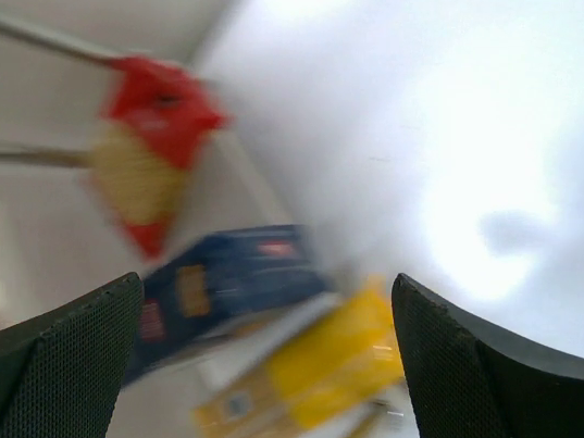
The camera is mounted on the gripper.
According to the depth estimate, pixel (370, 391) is three hundred eighty-one millimetres from the camera.
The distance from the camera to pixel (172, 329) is three hundred thirty-seven millimetres.
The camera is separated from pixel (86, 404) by one hundred three millimetres.
